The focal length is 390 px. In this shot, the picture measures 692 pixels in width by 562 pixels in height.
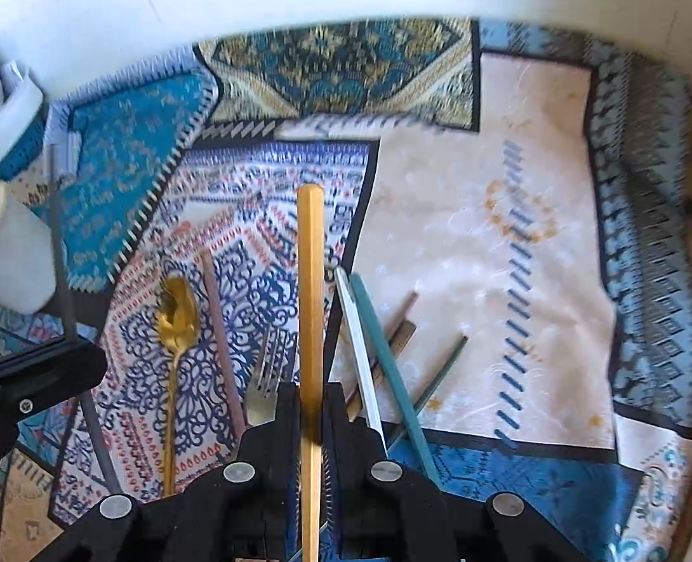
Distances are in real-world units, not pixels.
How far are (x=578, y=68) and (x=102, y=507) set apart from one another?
355mm

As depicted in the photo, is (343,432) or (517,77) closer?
(343,432)

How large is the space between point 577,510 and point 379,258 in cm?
18.6

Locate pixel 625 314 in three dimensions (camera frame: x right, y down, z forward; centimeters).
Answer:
(17.5, 1.8, 19.8)

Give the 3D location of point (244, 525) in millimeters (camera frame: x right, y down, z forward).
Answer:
(-19, 48, 65)

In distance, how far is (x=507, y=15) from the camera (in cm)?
22.5

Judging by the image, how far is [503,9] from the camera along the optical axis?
22.2 centimetres

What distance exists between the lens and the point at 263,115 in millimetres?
321

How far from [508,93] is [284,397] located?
286 millimetres

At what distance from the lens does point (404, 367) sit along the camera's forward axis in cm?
20.7

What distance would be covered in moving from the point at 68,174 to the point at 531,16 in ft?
1.493

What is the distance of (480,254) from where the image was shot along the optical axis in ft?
0.746

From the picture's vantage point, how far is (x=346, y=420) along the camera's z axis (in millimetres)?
99

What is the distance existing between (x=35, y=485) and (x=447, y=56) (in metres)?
0.462

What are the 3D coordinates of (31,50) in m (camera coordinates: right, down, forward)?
(-0.389, -0.308, 0.314)

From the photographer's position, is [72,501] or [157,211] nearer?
[72,501]

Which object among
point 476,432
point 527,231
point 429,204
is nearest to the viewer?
point 476,432

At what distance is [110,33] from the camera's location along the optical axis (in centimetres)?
30.0

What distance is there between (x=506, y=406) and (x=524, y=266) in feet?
0.275

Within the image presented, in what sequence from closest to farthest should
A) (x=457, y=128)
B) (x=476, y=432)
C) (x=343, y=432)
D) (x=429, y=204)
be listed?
(x=343, y=432) < (x=476, y=432) < (x=429, y=204) < (x=457, y=128)

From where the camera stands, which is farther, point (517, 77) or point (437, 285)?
point (517, 77)

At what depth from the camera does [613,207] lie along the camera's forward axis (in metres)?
0.231

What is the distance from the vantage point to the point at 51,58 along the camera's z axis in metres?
0.328
